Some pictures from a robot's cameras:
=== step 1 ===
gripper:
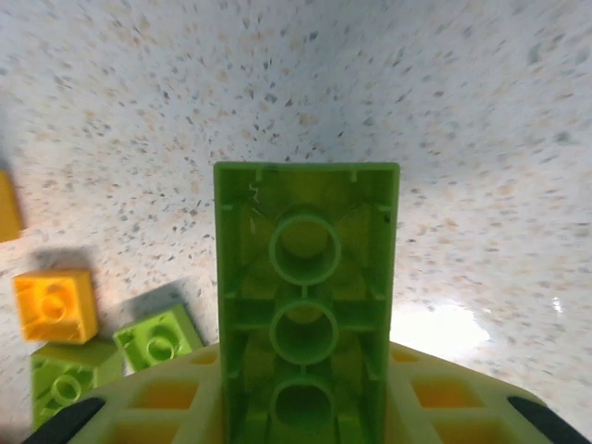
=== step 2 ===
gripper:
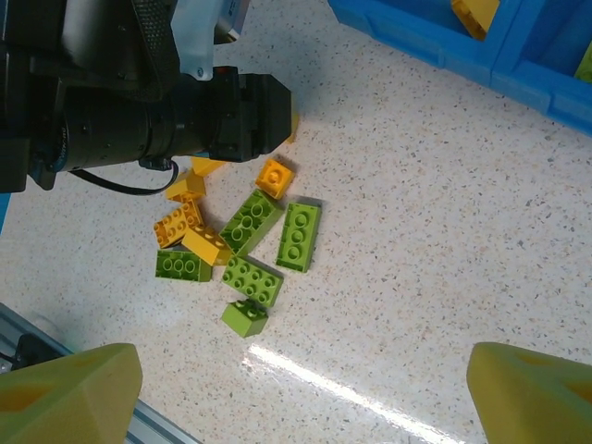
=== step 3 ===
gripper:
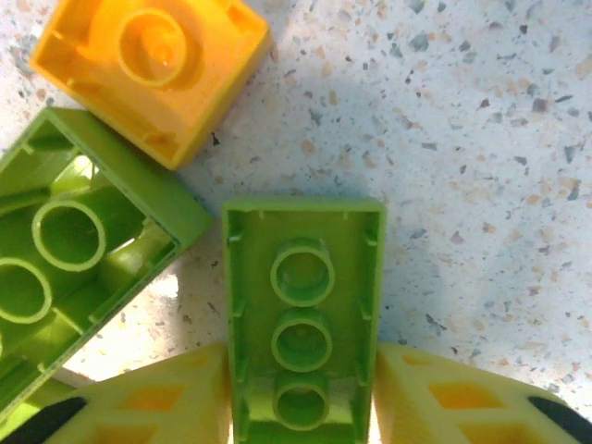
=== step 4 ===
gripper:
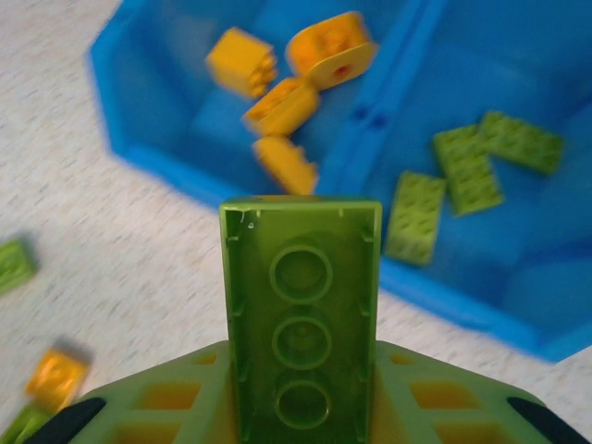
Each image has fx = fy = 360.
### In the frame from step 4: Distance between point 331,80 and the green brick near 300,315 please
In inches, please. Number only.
10.0

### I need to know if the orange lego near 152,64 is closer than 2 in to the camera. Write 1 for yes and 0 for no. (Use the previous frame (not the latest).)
0

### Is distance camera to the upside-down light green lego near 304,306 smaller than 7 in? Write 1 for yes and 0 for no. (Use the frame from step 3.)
1

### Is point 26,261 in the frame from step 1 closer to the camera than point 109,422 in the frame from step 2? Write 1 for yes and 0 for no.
0

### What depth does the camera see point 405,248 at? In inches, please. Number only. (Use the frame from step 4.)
10.0

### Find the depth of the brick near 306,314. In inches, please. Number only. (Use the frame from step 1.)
3.3

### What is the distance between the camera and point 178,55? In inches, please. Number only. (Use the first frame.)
5.8

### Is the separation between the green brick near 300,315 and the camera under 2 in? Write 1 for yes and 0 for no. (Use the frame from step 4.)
0

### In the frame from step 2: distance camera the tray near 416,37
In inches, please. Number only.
11.0

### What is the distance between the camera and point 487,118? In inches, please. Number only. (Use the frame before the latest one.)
3.0

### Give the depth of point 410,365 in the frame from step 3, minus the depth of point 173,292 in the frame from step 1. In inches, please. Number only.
-3.6

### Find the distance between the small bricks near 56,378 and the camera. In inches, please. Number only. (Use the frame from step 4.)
10.0

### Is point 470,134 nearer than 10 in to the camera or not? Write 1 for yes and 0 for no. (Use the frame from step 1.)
1

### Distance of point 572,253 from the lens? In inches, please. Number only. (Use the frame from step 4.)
8.4

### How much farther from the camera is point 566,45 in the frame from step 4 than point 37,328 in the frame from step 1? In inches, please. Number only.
3.8

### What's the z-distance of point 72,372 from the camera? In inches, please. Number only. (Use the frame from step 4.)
10.0

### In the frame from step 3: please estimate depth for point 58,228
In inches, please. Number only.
2.6

